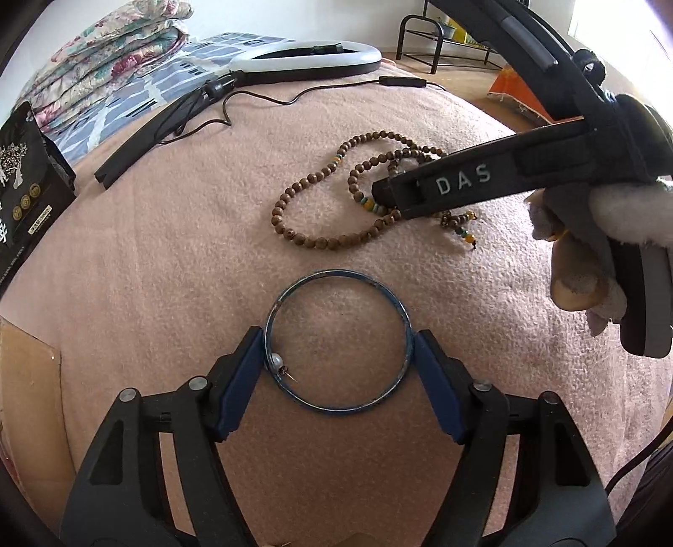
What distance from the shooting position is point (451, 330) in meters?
0.120

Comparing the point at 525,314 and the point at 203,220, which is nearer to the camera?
the point at 525,314

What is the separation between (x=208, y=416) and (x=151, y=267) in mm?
115

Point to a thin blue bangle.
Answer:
[368, 403]

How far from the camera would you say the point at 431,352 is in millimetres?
94

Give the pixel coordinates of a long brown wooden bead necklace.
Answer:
(320, 242)

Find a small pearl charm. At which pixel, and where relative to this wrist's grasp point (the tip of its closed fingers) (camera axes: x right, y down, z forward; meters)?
(276, 361), offset (-0.027, 0.008, -0.023)

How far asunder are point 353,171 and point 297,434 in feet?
0.523

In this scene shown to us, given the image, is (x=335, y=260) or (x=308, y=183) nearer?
(x=335, y=260)

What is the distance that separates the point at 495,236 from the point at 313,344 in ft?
0.443

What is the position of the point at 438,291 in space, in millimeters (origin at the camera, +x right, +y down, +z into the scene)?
(54, 14, 130)

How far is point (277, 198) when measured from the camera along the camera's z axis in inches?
6.36

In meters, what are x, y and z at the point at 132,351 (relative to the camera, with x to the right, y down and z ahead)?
(-0.114, 0.048, 0.106)

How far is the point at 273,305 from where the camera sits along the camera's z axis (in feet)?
0.402

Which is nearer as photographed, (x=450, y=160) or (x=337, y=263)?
(x=450, y=160)

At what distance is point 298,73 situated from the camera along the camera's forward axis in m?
0.265

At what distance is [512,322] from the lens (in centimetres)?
12.1

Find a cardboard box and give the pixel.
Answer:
(25, 370)

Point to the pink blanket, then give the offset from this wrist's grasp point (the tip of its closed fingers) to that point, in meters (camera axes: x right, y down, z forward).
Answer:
(168, 261), offset (-0.103, -0.037, 0.005)

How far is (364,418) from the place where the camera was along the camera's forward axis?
9.8 centimetres

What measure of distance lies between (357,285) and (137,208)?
18.2 cm

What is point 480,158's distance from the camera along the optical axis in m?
0.078
